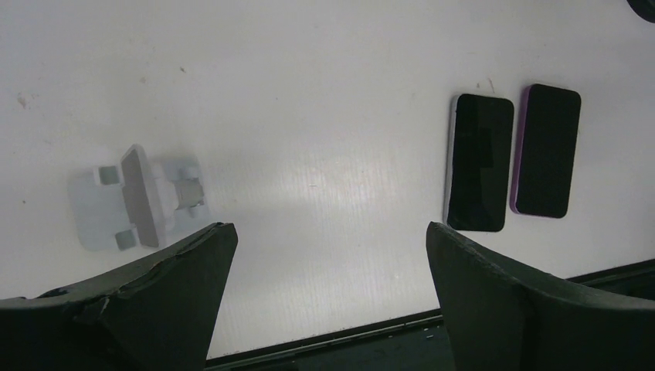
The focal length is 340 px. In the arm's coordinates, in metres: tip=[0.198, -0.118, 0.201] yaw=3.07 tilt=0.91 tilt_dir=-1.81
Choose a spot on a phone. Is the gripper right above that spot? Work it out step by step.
Phone: at (483, 114)
Where the gripper would land: (292, 209)
Error right in the image ~ 0.202 m
Error up in the image ~ 0.103 m
Image right, in the arm's axes = (cos(yaw), sin(yaw)) = (cos(3.07), sin(3.07)) = (-0.997, 0.072)
Image up, in the arm's axes = (-sin(yaw), cos(yaw)) = (-0.072, -0.997)
Move = error right * image right + error up * image up = 0.202 * (-0.997, 0.072) + 0.103 * (-0.072, -0.997) = (-0.209, -0.088) m
New position = tip + move = (0.198, -0.118) + (-0.209, -0.088) = (-0.011, -0.206) m
Length of the move = sqrt((-0.209)**2 + (-0.088)**2) = 0.227 m
Lined up (within 0.02 m)? 0.227 >= 0.02, so no
